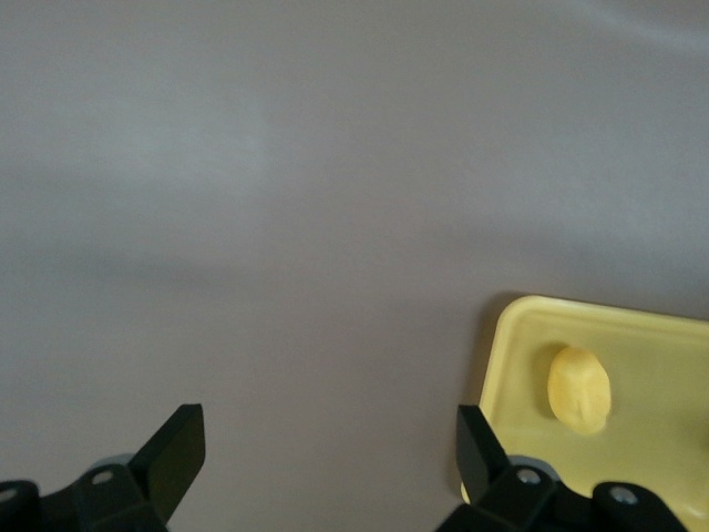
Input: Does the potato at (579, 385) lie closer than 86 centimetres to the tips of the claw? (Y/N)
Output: Y.
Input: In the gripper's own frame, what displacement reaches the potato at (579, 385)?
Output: 23.0 centimetres to the right, 7.4 centimetres down, 25.3 centimetres forward.
